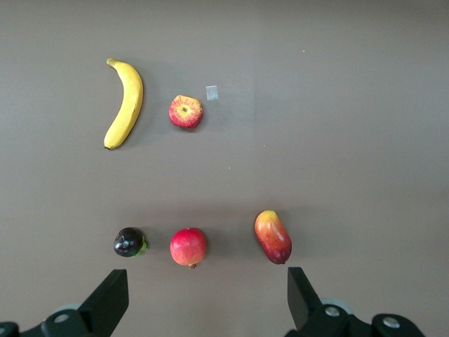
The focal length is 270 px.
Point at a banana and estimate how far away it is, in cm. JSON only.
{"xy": [121, 128], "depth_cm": 57.0}
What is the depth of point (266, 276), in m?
0.63
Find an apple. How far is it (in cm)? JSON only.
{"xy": [186, 111], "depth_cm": 54.0}
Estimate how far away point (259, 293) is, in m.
0.64
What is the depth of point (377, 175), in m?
0.61
